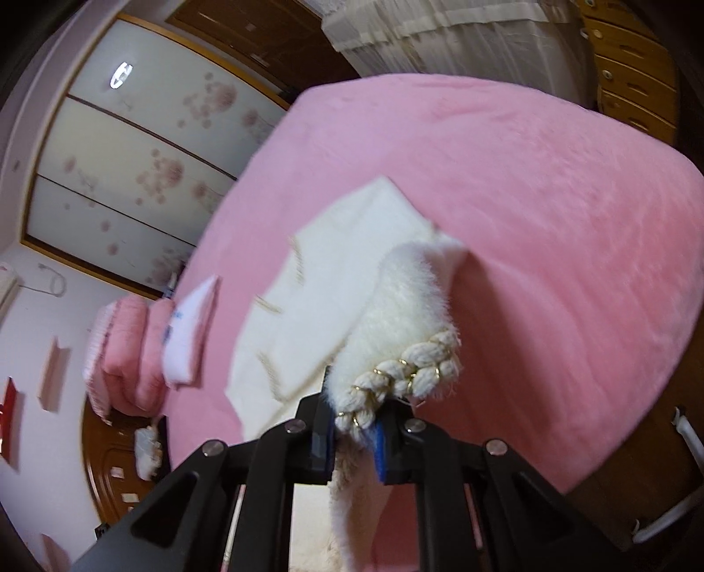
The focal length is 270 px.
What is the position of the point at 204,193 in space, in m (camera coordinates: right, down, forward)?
(-1.233, -0.922, 1.896)

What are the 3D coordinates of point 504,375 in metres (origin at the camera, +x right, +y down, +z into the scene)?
(0.161, 0.076, 0.244)

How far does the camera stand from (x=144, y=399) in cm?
105.1

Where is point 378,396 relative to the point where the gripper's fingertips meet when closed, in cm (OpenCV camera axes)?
(0.8, -0.4, -4.0)

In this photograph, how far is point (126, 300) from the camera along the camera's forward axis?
123.6 centimetres

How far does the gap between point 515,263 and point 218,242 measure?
1.206 meters

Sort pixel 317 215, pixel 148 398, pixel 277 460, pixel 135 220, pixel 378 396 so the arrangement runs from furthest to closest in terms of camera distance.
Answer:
pixel 135 220
pixel 148 398
pixel 317 215
pixel 378 396
pixel 277 460

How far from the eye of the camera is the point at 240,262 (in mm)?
834

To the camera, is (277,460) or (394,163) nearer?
(277,460)

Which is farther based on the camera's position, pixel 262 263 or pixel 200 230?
pixel 200 230

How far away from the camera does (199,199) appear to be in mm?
1910

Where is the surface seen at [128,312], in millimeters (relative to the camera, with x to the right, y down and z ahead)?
(-1282, 51, 1163)

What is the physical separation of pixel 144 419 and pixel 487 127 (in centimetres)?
191.7

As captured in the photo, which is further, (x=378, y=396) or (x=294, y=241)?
(x=294, y=241)

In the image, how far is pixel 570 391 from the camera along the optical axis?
191mm

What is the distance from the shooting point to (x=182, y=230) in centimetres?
200.0

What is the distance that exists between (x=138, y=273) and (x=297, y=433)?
112.33 inches

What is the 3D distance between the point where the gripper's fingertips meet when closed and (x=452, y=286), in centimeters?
23.4

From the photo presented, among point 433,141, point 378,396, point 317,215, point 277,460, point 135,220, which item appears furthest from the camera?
point 135,220

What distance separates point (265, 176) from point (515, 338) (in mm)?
1062

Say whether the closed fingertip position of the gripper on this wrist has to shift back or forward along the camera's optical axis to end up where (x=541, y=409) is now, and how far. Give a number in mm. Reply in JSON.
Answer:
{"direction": "forward", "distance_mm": 76}

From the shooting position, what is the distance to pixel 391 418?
83 mm

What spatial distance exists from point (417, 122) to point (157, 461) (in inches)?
63.03

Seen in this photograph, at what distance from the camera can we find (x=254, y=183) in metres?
1.059

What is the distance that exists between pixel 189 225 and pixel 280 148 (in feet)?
4.925

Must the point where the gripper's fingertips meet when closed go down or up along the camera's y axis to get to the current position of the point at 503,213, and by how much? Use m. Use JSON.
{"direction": "up", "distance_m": 0.152}

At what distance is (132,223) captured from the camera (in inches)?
67.24
